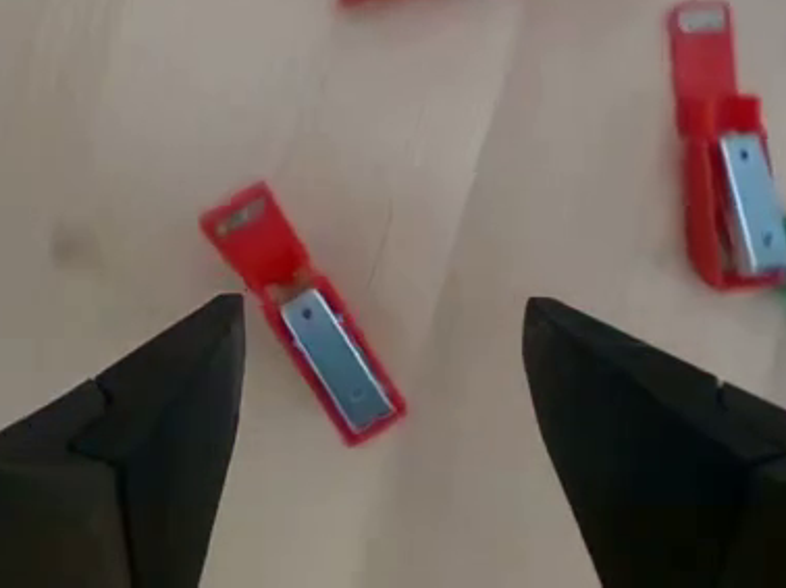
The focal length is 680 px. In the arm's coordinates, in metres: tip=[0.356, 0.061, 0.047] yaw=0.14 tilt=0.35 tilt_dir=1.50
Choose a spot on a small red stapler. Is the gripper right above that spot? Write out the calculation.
Small red stapler: at (312, 323)
Where the gripper would land: (353, 284)
Offset right in the picture ≈ -0.011 m
Offset up in the picture ≈ -0.008 m
Picture right, in the arm's axes = (cos(yaw), sin(yaw)) = (cos(0.14), sin(0.14)) = (0.990, 0.140)
Picture up, in the arm's axes = (-sin(yaw), cos(yaw)) = (-0.140, 0.990)
Move = offset right * picture right + offset up * picture up = -0.011 * (0.990, 0.140) + (-0.008) * (-0.140, 0.990) = (-0.010, -0.009) m
Goal = tip + move = (0.356, 0.061) + (-0.010, -0.009) = (0.346, 0.052) m
Length of the move = sqrt((-0.010)^2 + (-0.009)^2) = 0.013 m
Lined up (within 0.02 m)? 0.013 < 0.02, so yes
